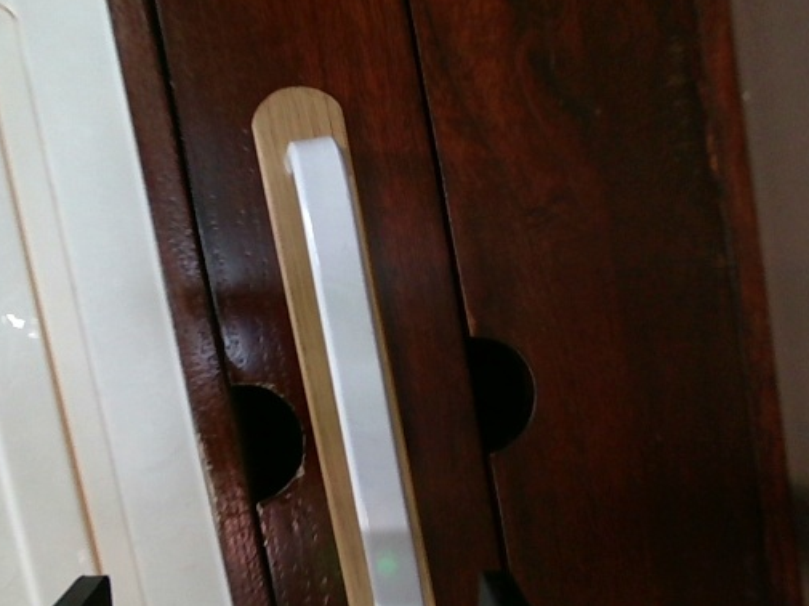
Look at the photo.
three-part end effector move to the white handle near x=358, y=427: Right 0.7 in / up 1.1 in / forward 0.8 in
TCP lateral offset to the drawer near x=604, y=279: Right 4.1 in
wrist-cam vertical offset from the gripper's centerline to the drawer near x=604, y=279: Up 2.7 in
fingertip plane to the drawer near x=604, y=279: 2.4 in
